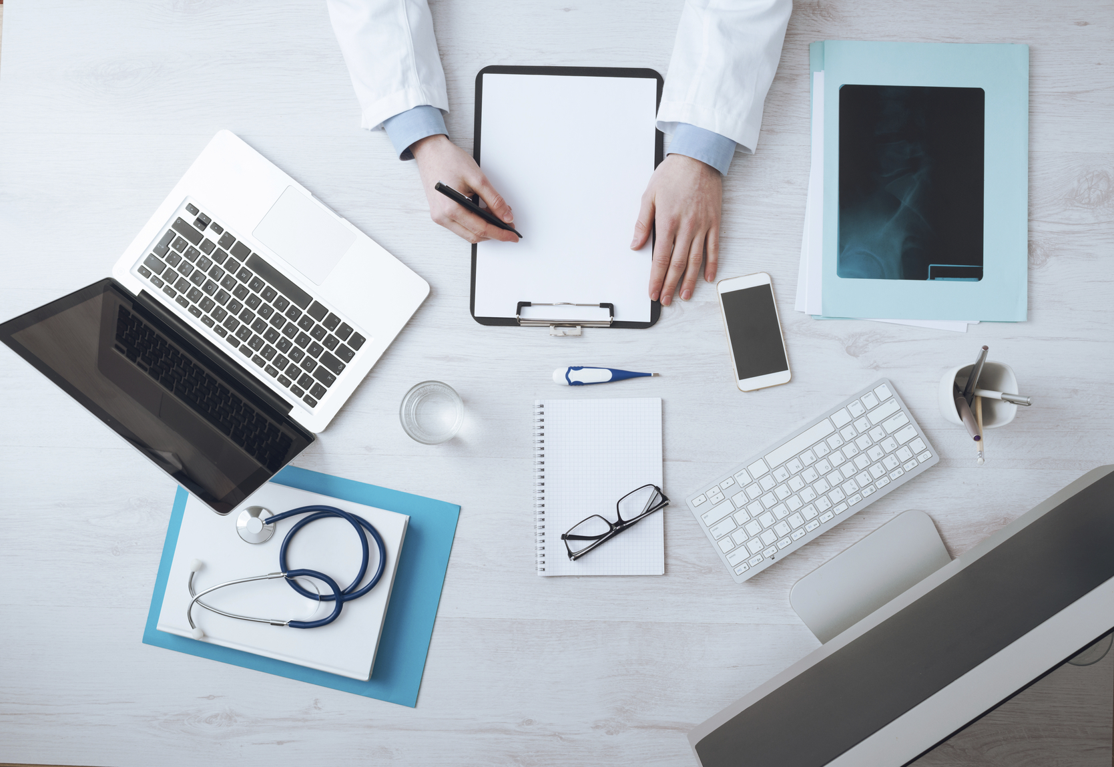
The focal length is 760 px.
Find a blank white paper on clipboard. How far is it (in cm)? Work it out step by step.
Position in the image: (566, 193)
Opposite edges: (562, 318), (571, 77)
Apparent span = √((571 - 562)² + (318 - 77)²) = 241 px
Real span ≈ 29.4 cm
Distance = focal length · real span / apparent span = 760 · 29.4 / 241 = 92.7 cm
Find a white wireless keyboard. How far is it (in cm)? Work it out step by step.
Position in the image: (811, 480)
Opposite edges: (711, 541), (912, 418)
Apparent span = √((912 - 711)² + (541 - 418)²) = 236 px
Real span ≈ 28.1 cm
Distance = focal length · real span / apparent span = 760 · 28.1 / 236 = 90.5 cm
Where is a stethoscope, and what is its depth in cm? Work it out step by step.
Position in the image: (262, 533)
Opposite edges: (191, 589), (382, 544)
Apparent span = √((382 - 191)² + (589 - 544)²) = 196 px
Real span ≈ 23.3 cm
Distance = focal length · real span / apparent span = 760 · 23.3 / 196 = 90.3 cm
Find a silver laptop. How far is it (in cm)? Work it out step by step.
Position in the image: (273, 278)
Opposite edges: (166, 197), (378, 358)
Apparent span = √((378 - 166)² + (358 - 197)²) = 266 px
Real span ≈ 32.2 cm
Distance = focal length · real span / apparent span = 760 · 32.2 / 266 = 92.0 cm
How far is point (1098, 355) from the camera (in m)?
0.925
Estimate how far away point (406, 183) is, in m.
0.942
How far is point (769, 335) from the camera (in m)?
0.923
